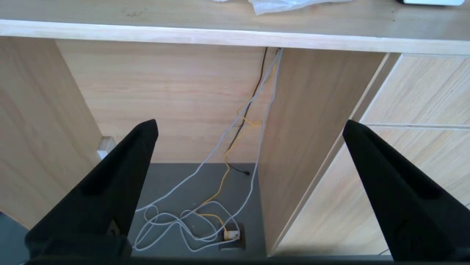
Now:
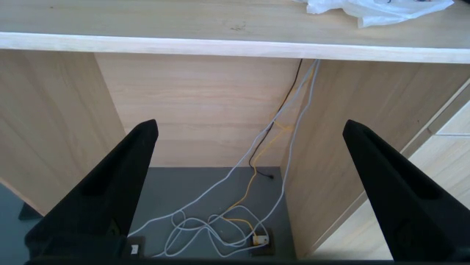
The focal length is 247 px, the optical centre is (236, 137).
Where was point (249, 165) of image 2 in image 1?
[225, 161]
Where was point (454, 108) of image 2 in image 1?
[369, 97]
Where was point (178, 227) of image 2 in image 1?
[149, 222]
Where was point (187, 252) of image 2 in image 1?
[157, 247]
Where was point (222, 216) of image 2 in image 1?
[195, 211]
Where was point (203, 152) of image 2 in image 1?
[178, 147]
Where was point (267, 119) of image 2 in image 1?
[238, 114]
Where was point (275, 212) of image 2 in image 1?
[248, 208]
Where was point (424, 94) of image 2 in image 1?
[351, 84]
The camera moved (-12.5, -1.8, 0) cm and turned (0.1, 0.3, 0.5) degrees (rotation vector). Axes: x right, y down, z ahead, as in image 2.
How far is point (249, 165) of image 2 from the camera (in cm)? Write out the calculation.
Same point in image 1: (225, 161)
Lens distortion: small
Corrected for the turn = (225, 161) rotated by (-0.1, -0.3, -0.5) degrees = (224, 162)
Parallax in x = 224 - 249 = -25 px
Pixels from centre = 224 - 236 = -12 px
Depth = (focal length × move right - pixels from centre × move ahead) / parallax = (247 × (-12.5) - (-12) × 0) / (-25) = (-3087.5 - 0) / (-25) = -3087.5 / (-25) = 123.5 cm
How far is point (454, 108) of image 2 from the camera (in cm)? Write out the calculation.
Same point in image 1: (369, 97)
Lens distortion: small
Corrected for the turn = (369, 97) rotated by (-0.1, -0.3, -0.5) degrees = (367, 96)
Parallax in x = 367 - 454 = -87 px
Pixels from centre = 367 - 236 = 131 px
Depth = (focal length × move right - pixels from centre × move ahead) / parallax = (247 × (-12.5) - 131 × 0) / (-87) = (-3087.5 - 0) / (-87) = -3087.5 / (-87) = 35.5 cm
